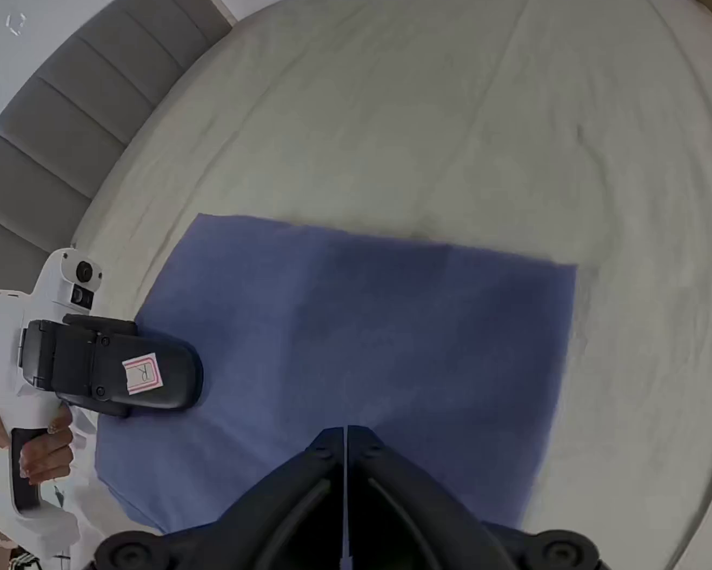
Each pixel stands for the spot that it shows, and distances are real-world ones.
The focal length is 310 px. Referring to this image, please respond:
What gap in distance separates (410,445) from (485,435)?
0.033 m

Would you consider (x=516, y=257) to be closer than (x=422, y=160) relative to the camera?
Yes

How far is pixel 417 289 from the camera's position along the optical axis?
0.147m

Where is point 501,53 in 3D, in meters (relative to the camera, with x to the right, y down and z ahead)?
(0.138, -0.219, 0.216)

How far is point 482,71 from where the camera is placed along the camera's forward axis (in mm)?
213

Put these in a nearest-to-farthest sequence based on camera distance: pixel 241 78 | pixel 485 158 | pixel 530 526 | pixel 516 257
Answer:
pixel 530 526, pixel 516 257, pixel 485 158, pixel 241 78

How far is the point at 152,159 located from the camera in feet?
1.380

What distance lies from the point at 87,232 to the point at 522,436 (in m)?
0.729

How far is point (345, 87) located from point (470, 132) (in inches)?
5.81

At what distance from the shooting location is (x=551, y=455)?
10.6 cm

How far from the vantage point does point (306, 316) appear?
0.155 metres

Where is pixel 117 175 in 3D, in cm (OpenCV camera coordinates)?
(-50.8, -24.6, 50.5)

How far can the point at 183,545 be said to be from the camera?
40 mm

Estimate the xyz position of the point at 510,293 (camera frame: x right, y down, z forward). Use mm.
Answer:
(74, 3, 136)

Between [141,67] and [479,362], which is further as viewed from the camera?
[141,67]

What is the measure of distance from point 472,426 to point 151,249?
1.131 feet

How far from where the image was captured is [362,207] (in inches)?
7.79

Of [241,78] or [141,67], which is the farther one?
[141,67]

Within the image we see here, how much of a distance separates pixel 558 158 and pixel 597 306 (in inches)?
3.86

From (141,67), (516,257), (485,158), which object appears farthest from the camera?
(141,67)

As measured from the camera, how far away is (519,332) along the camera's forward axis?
12.8cm

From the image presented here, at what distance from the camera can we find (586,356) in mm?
117

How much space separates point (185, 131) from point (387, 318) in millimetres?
466
